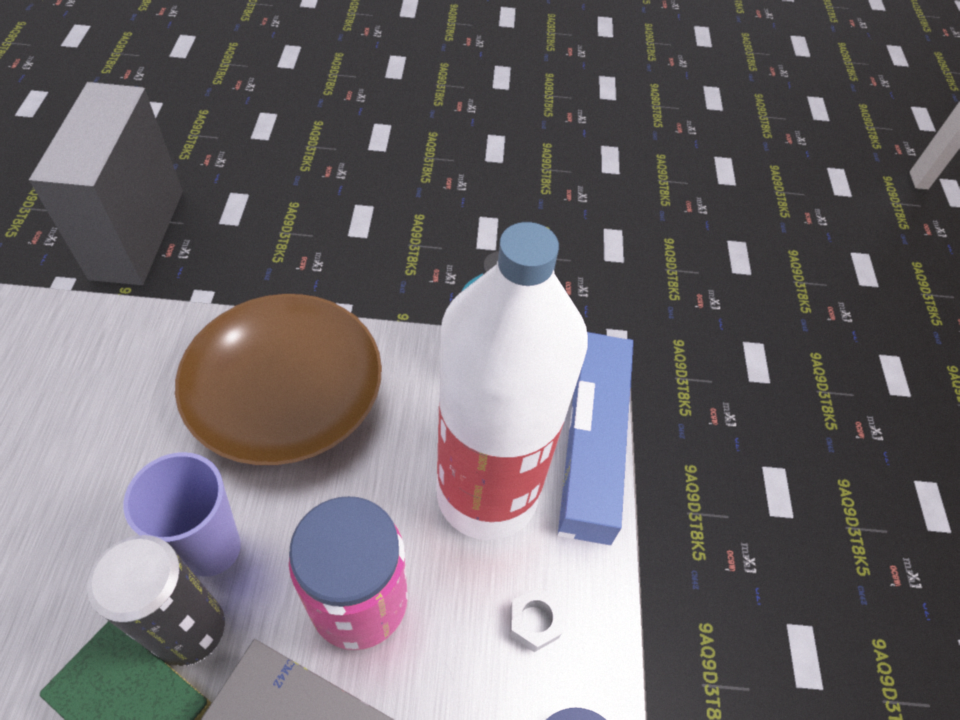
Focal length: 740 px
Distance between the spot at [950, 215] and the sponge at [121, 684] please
237.5 cm
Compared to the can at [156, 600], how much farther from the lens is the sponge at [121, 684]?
7.2 cm
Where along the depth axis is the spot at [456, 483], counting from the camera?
54.2 cm
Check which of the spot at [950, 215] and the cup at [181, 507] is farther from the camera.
The spot at [950, 215]
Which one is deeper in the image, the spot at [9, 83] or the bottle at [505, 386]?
The spot at [9, 83]
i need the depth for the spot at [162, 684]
51.3 cm
